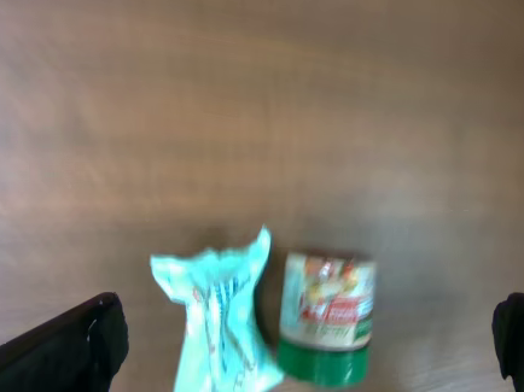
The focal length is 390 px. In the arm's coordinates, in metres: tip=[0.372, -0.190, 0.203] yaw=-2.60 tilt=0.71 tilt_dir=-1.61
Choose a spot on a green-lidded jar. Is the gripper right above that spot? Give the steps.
Green-lidded jar: pixel (327, 306)
Going straight down, the gripper lands at: (189, 251)
Gap right in the picture: about 0.086 m
Gap up in the picture: about -0.035 m
Picture right, in the arm's axes = (cos(yaw), sin(yaw)) = (cos(-2.60), sin(-2.60)) = (-0.857, -0.516)
Picture up, in the arm's axes = (-sin(yaw), cos(yaw)) = (0.516, -0.857)
Move = gap right * picture right + gap up * picture up = 0.086 * (-0.857, -0.516) + (-0.035) * (0.516, -0.857) = (-0.092, -0.014) m
Target = tip + move = (0.372, -0.190) + (-0.092, -0.014) = (0.280, -0.204) m
Length of the move = sqrt((-0.092)^2 + (-0.014)^2) = 0.093 m
Lined up (within 0.02 m)? 0.093 >= 0.02, so no
